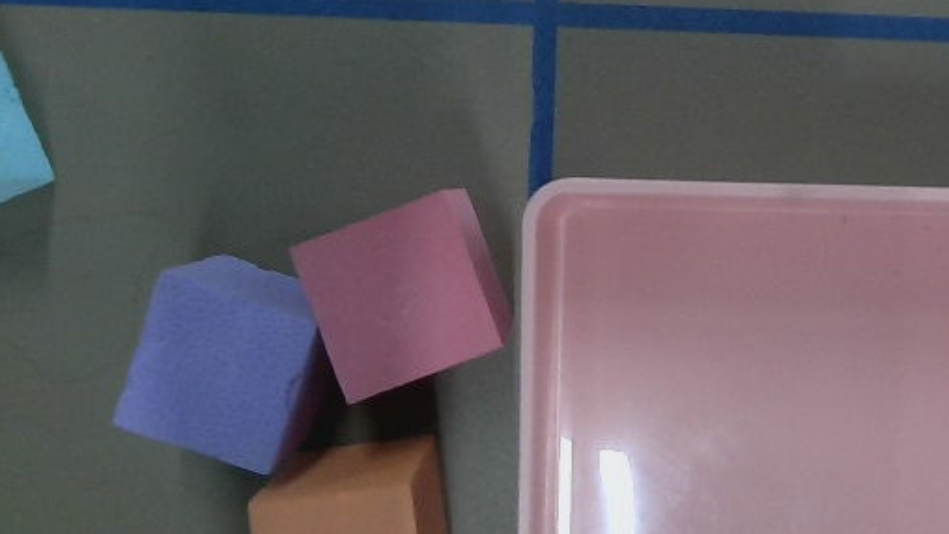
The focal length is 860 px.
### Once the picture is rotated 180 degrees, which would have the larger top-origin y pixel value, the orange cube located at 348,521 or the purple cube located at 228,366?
the purple cube

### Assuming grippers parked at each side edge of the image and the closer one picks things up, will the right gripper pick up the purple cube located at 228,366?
no

